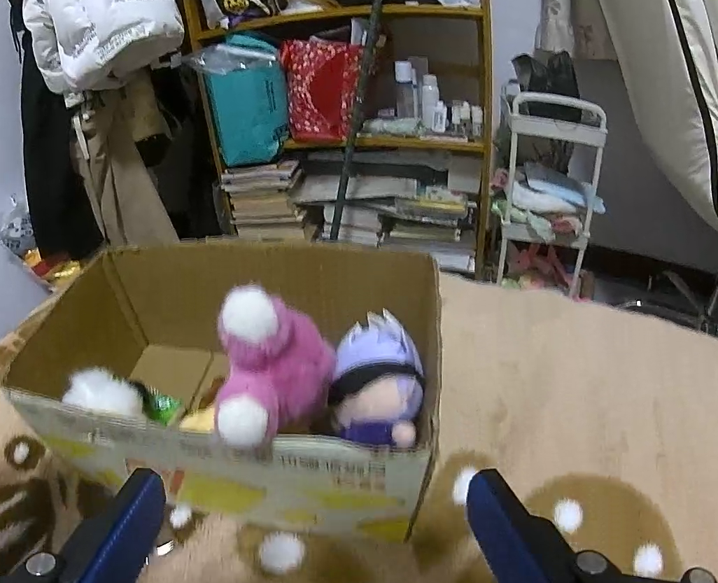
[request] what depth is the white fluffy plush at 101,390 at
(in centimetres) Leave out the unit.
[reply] 21.5
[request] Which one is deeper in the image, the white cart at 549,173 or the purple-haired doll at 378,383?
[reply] white cart
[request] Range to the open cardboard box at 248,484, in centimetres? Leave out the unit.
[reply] 19.3
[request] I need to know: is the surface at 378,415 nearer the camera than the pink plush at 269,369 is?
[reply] no
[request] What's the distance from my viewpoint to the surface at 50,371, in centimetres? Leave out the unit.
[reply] 22.9
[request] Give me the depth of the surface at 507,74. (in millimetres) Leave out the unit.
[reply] 1052
